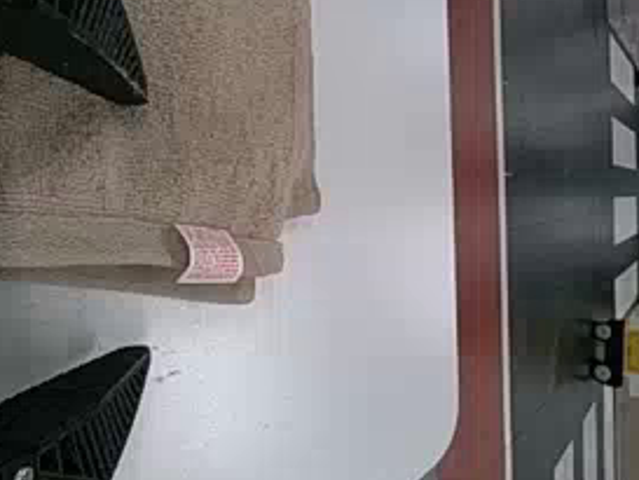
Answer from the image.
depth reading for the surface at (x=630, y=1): 5.345 metres
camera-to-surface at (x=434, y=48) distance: 0.392 metres
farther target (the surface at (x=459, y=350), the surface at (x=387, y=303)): The surface at (x=459, y=350)
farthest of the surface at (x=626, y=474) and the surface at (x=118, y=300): The surface at (x=626, y=474)
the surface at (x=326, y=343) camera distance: 0.306 metres
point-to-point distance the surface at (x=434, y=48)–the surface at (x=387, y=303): 0.205 metres
